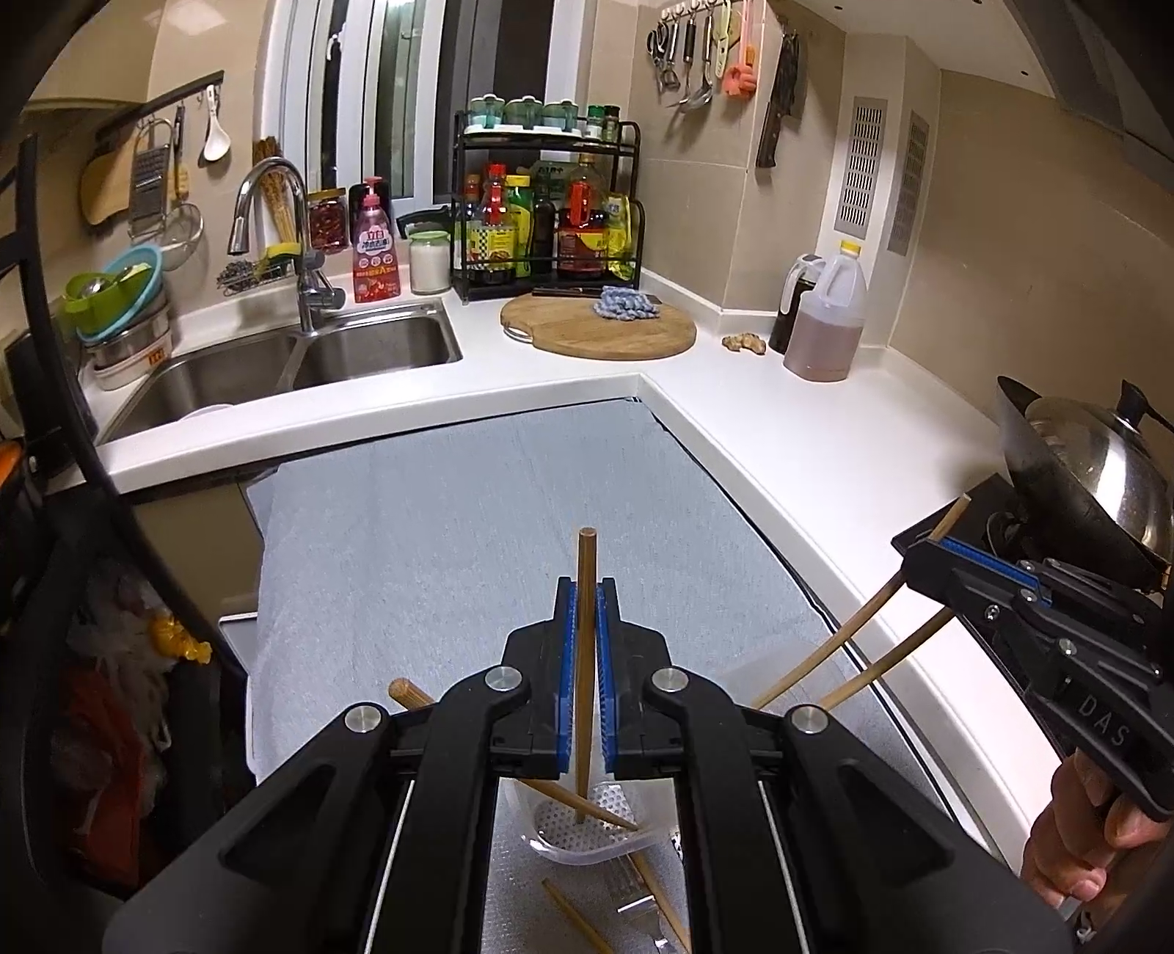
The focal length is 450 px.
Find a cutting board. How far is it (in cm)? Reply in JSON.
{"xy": [564, 326], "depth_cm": 70.8}
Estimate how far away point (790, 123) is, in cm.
54.0
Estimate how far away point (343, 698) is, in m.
0.28
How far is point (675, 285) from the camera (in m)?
0.86
